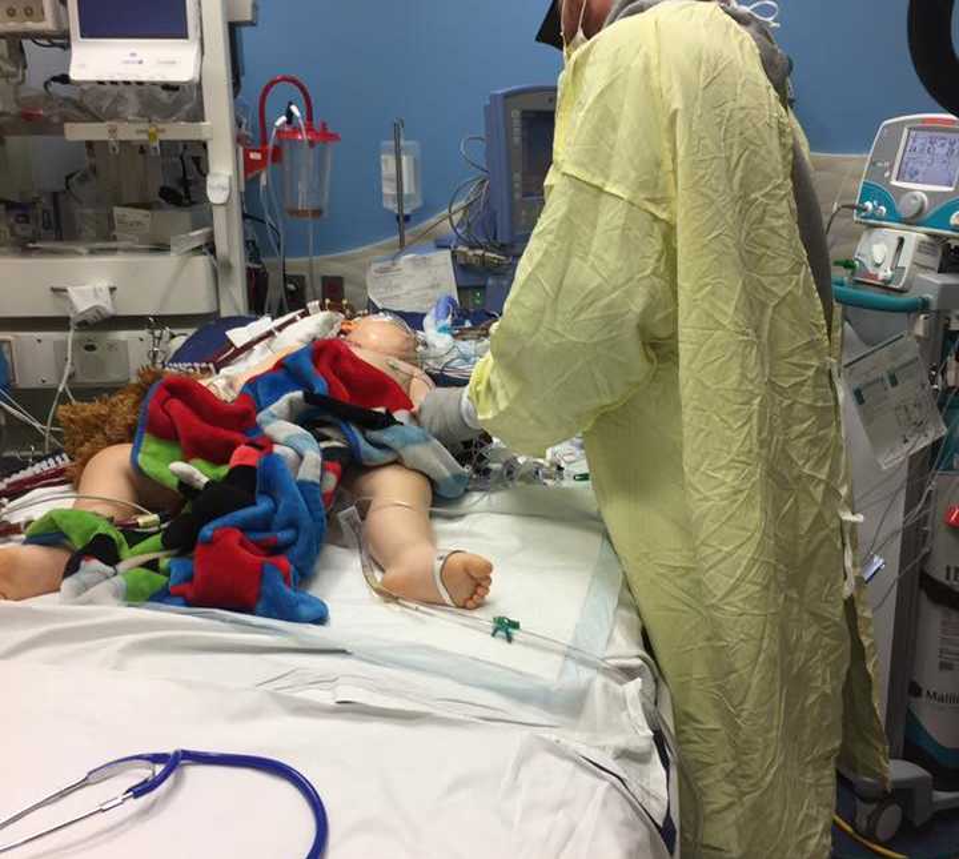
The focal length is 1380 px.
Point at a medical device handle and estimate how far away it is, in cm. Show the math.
Location: (878, 300)
Edge pixels: (833, 293), (927, 308)
Apparent span = √((927 − 833)² + (308 − 293)²) = 95 px
True span ≈ 15.2 cm
Distance = focal length × true span / apparent span = 1380 × 15.2 / 95 = 220.8 cm
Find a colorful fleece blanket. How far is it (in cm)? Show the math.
Location: (248, 488)
Edge pixels: (64, 591), (404, 396)
Apparent span = √((404 − 64)² + (591 − 396)²) = 392 px
True span ≈ 49.9 cm
Distance = focal length × true span / apparent span = 1380 × 49.9 / 392 = 175.7 cm
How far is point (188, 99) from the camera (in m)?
2.475
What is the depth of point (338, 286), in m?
3.130
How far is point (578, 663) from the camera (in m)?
1.533
